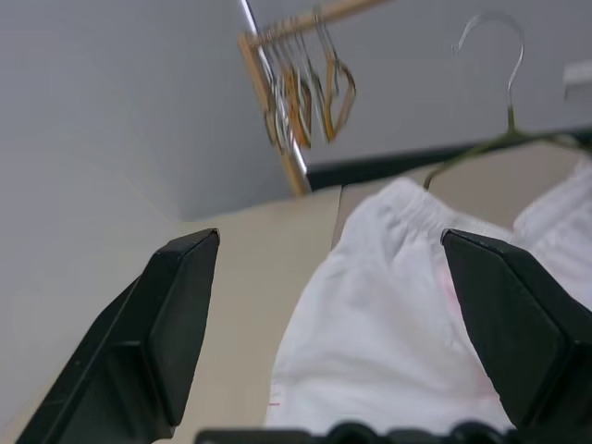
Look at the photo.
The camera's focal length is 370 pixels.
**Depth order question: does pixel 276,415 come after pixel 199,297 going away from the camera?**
yes

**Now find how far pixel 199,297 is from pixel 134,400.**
~26 mm

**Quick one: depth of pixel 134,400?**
~63 mm

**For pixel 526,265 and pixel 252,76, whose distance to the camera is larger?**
pixel 252,76

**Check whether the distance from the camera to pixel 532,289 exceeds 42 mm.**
yes

